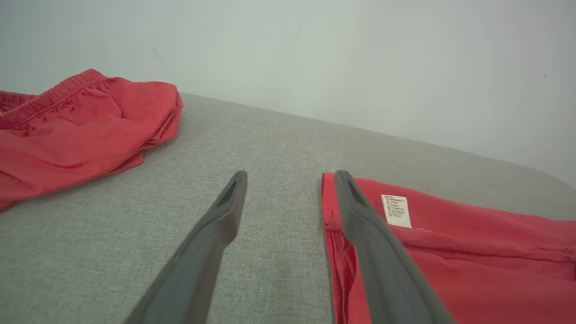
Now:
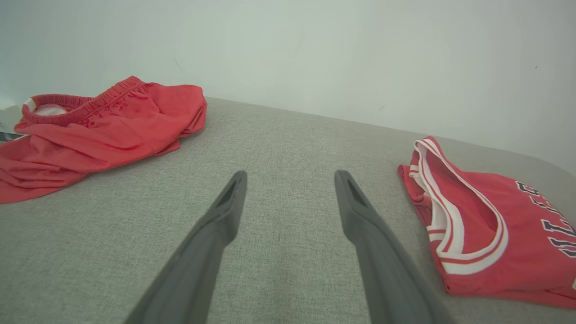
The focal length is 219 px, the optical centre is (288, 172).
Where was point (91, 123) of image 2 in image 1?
[31, 129]
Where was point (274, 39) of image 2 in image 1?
[267, 31]
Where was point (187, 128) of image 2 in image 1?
[152, 138]
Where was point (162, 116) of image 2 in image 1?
[120, 122]
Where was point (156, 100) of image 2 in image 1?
[119, 99]
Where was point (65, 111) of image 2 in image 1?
[1, 112]
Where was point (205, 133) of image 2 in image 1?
[179, 142]
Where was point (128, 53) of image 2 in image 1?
[101, 41]
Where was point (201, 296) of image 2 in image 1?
on the gripper
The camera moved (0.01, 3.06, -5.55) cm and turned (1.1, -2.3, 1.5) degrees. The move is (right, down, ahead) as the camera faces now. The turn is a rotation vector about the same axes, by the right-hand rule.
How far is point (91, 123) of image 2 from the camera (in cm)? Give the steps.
Match in image 1: (31, 129)
Lens distortion: too large to triangulate
Depth: about 27.8 cm
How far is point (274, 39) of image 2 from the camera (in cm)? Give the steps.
Match in image 1: (267, 31)
Lens distortion: small
Corrected for the turn = (267, 31) rotated by (-1.1, 2.3, -1.5) degrees = (272, 38)
Disparity in x = 272 - 274 = -2 px, too small to triangulate
Depth: about 55.1 cm
